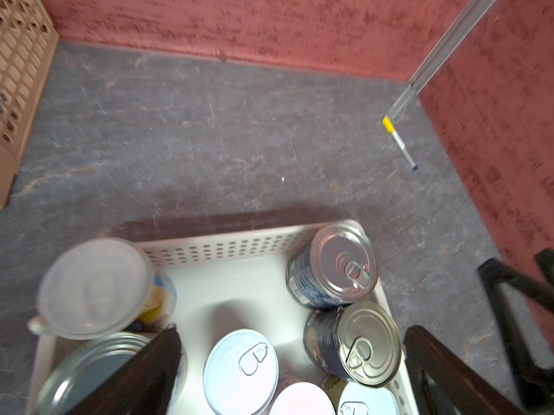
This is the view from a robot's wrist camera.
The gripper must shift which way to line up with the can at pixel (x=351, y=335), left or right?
Right.
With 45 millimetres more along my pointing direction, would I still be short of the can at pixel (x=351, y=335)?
Yep.
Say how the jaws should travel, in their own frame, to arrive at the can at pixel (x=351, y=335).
Right by 61 millimetres, down by 133 millimetres, forward by 97 millimetres.
